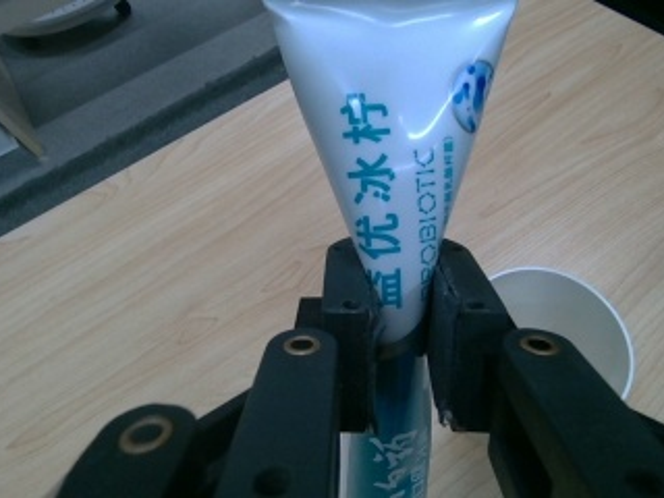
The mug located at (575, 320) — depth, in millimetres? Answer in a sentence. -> The z-distance from the camera to the mug located at (575, 320) is 222 mm.
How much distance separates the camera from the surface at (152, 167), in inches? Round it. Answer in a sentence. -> From the viewpoint of this photo, the surface at (152, 167) is 16 in away.
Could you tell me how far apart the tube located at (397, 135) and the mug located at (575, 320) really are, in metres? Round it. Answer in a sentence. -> The estimated distance from the mug located at (575, 320) to the tube located at (397, 135) is 0.19 m.
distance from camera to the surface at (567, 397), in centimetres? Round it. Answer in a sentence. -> The distance from the camera to the surface at (567, 397) is 6 cm.
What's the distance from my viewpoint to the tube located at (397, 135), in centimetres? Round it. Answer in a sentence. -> The camera is separated from the tube located at (397, 135) by 7 cm.
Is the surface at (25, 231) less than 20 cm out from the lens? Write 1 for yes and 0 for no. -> 0
